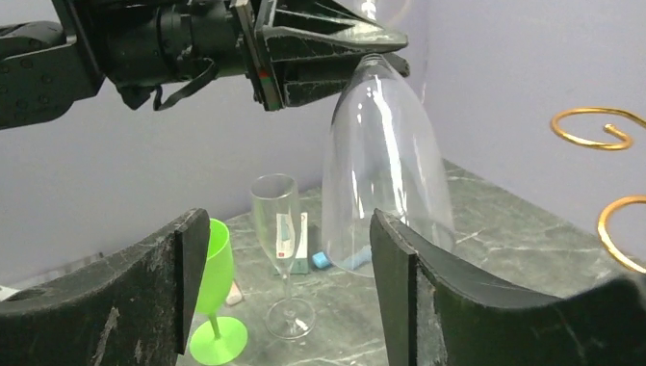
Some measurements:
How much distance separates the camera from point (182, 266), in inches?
4.7 in.
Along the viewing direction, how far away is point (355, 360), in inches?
I'd estimate 20.0 in.
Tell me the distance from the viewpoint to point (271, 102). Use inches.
Estimated at 10.5 in.
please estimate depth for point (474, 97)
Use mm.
It's roughly 820 mm from the lens.
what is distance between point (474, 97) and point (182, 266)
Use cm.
About 79.9 cm.
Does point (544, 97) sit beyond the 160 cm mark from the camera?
no
